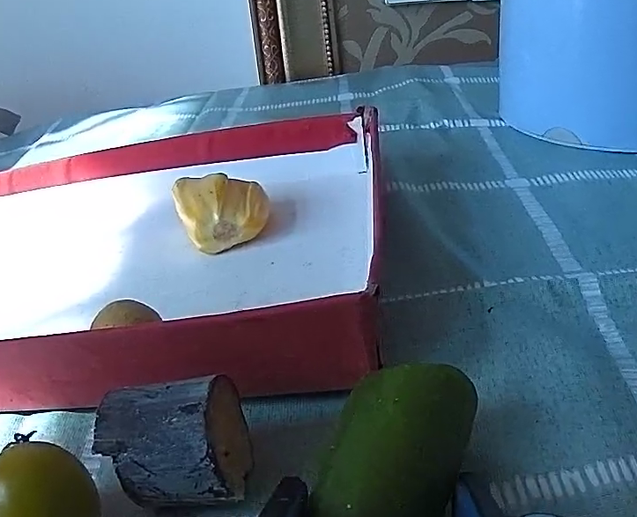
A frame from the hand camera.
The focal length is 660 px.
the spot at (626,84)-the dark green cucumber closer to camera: The dark green cucumber
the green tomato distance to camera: 150 mm
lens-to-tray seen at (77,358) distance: 201 mm
